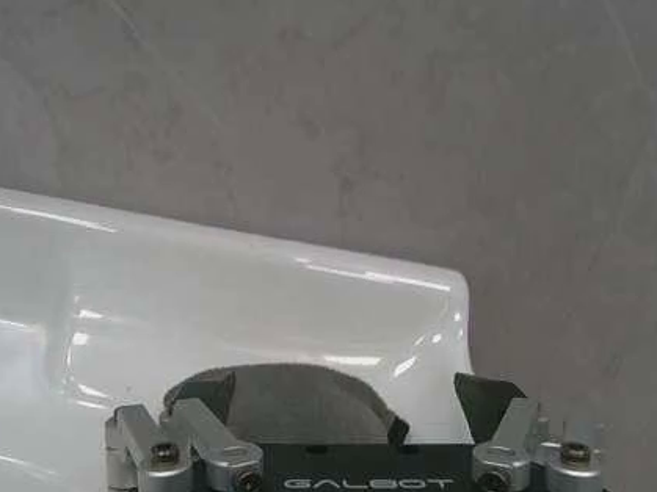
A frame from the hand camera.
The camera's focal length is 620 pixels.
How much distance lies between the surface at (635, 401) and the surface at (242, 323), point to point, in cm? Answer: approximately 27.6 cm
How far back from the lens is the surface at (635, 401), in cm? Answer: approximately 41.6 cm
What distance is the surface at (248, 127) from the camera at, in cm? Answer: approximately 33.0 cm
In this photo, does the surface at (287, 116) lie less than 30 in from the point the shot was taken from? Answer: yes
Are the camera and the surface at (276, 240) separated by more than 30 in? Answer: no
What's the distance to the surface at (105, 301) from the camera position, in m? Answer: approximately 0.327 m
